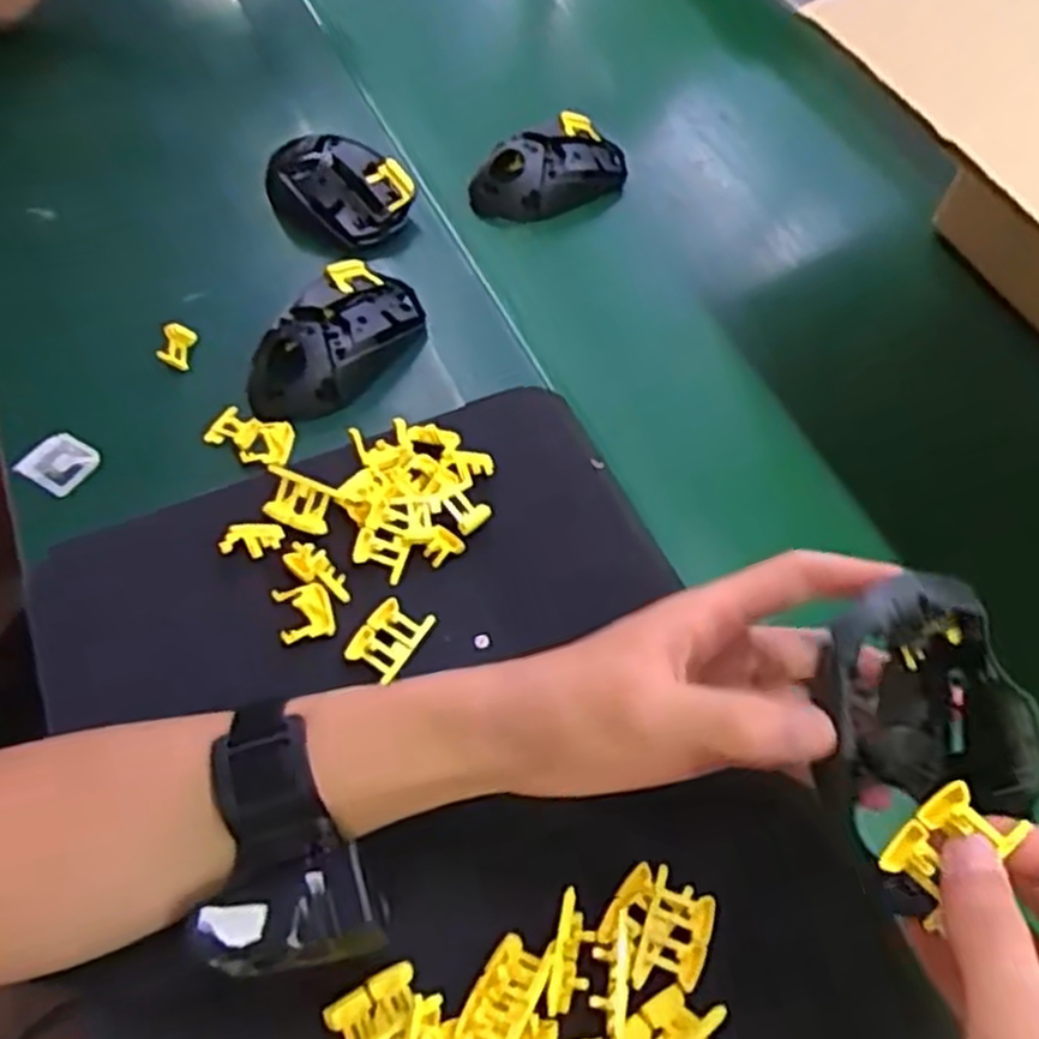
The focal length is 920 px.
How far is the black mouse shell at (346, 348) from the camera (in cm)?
53.1
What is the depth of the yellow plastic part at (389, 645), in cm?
43.8
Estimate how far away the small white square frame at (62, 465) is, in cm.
50.4
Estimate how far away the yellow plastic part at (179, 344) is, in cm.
54.1
